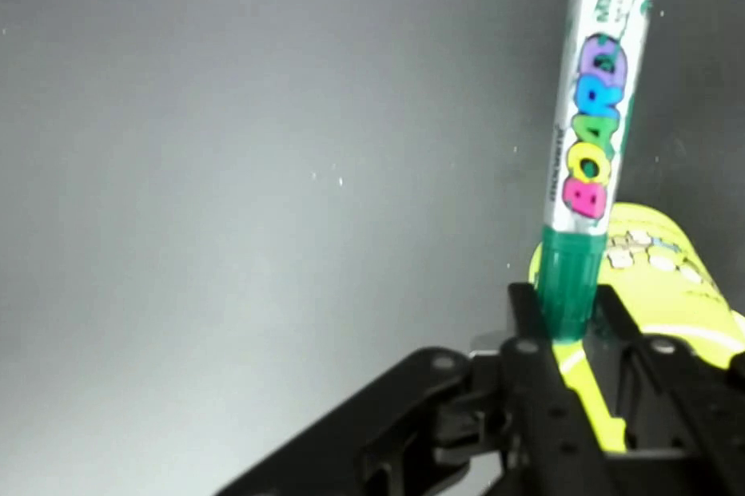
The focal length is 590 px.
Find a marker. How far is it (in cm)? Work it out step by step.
Location: (603, 76)
Opposite edges: (552, 145), (621, 156)
Apparent size = sqrt((621 - 552)^2 + (156 - 145)^2) = 70 px
Physical size ≈ 1.6 cm
Distance from the camera = focal length * physical size / apparent size = 590 * 1.6 / 70 = 13.5 cm
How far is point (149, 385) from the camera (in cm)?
36.6
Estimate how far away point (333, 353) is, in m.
0.347
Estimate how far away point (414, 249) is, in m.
0.304
